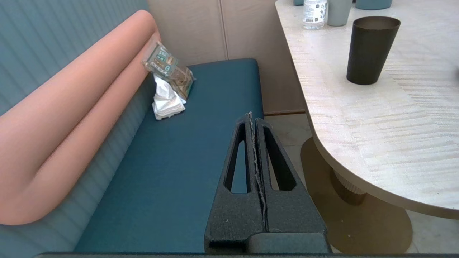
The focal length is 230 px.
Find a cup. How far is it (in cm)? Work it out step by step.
Position in the image: (370, 49)
Edges: (368, 84), (377, 16)
Size in the image = √((377 − 368)² + (84 − 16)²) = 69 px
Real size ≈ 13.3 cm
Depth = focal length × real size / size in the image = 230 × 13.3 / 69 = 44.3 cm
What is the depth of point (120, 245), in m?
0.587
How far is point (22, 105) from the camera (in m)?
0.495
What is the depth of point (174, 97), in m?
1.006
